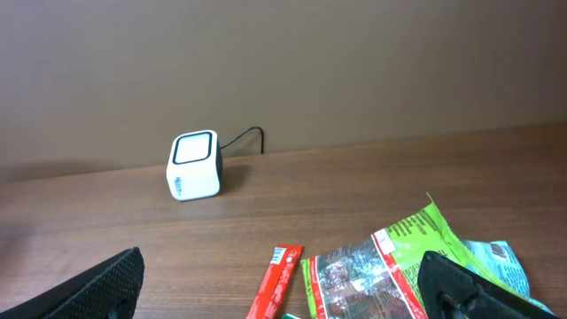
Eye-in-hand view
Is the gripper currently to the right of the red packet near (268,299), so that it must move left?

Yep

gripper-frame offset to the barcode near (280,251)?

0.2 centimeters left, 18.2 centimeters down, 20.5 centimeters forward

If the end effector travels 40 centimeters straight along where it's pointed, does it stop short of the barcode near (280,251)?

Nope

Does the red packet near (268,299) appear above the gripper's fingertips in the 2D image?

Nope

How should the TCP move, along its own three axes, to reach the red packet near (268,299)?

1.3 centimeters left, 18.5 centimeters down, 13.7 centimeters forward

